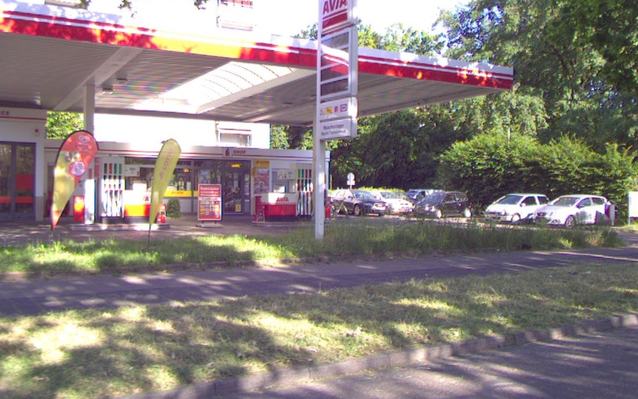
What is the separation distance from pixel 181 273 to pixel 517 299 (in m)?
5.63

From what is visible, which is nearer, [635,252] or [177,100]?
[635,252]

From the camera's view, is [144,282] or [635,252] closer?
[144,282]

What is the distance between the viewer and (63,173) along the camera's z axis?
12.6 metres

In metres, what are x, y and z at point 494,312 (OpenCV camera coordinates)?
(2.24, 1.41, 8.33)

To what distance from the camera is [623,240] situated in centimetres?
2055

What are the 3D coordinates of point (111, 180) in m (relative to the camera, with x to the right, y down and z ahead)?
(-6.92, -0.60, 19.92)

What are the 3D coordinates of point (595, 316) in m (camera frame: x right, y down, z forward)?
(3.66, 1.49, 8.78)

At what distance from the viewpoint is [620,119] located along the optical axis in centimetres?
4051

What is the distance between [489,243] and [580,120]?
3321 centimetres

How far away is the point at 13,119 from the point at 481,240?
58.5ft

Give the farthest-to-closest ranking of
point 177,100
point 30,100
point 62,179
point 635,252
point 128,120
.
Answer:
point 128,120 → point 177,100 → point 30,100 → point 635,252 → point 62,179

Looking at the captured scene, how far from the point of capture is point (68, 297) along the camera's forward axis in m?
8.44

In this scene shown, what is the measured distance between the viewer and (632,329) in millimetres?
8314

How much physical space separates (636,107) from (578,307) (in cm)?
3733

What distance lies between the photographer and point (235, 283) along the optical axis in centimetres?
1025

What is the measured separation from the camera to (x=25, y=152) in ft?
84.4

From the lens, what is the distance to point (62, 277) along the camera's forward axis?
34.1 ft

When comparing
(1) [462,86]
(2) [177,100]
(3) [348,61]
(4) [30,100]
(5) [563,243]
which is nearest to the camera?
(3) [348,61]

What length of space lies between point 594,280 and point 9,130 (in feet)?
68.6

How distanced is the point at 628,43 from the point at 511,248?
7.71 m

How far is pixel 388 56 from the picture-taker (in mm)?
18593

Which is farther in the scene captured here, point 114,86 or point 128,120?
point 128,120
